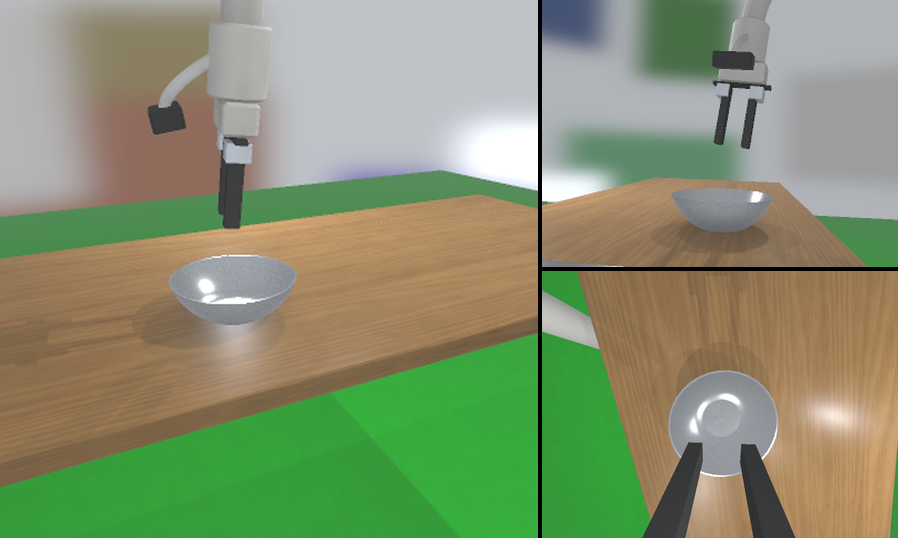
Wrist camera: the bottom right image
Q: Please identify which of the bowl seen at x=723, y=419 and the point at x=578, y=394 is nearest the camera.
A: bowl seen at x=723, y=419
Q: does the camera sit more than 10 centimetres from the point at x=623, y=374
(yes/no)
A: Yes
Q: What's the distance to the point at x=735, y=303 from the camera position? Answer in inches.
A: 9.4
